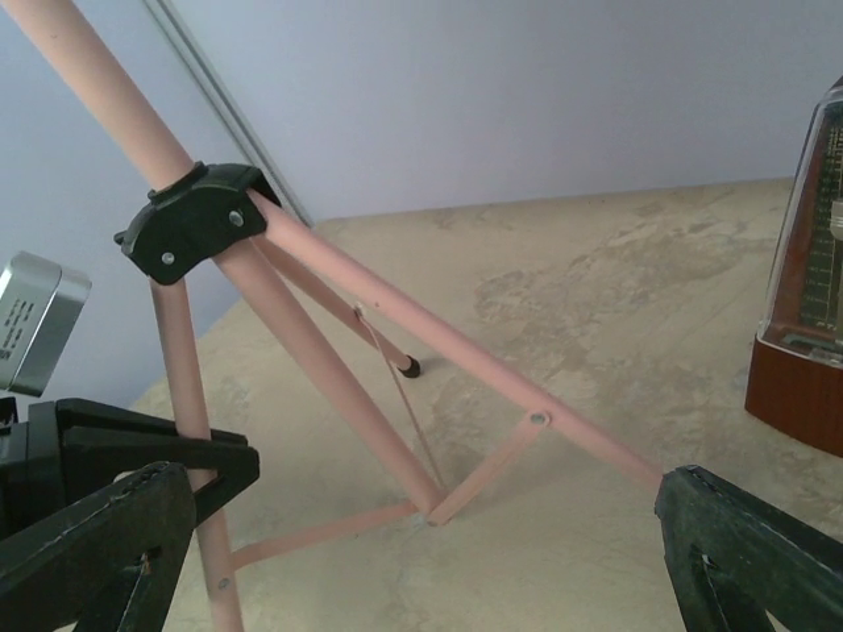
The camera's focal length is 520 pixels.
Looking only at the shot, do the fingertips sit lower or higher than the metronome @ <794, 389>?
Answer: In the shot, the fingertips appear lower than the metronome @ <794, 389>.
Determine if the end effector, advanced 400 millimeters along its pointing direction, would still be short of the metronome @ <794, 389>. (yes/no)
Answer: No.
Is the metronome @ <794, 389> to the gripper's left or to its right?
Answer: Easy: right.
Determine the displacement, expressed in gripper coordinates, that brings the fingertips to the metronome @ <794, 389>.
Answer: Move the gripper 210 millimeters to the right, 95 millimeters down and 175 millimeters forward.
